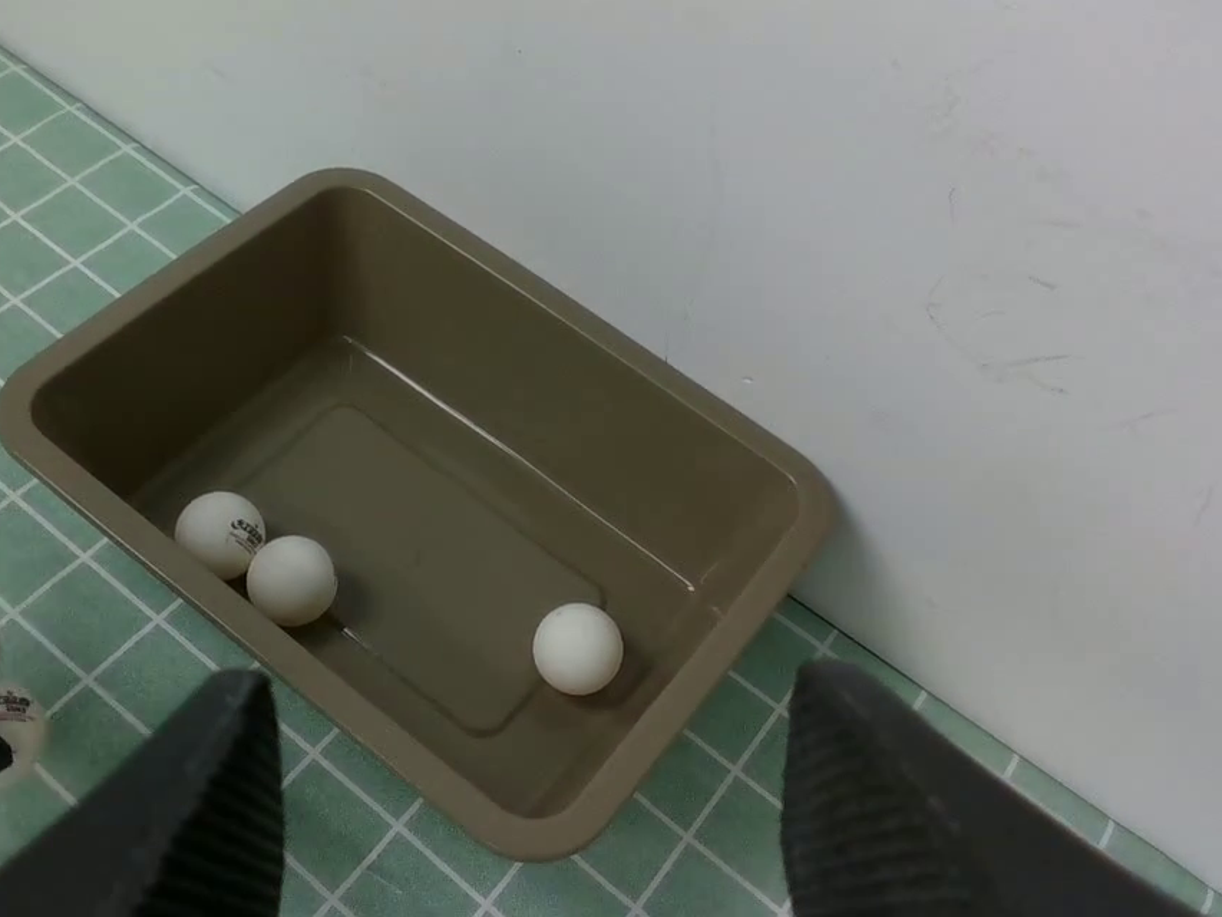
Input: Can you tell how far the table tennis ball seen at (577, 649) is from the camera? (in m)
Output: Roughly 0.565 m.
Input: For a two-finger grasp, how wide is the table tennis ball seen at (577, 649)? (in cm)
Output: Something like 3.9 cm.
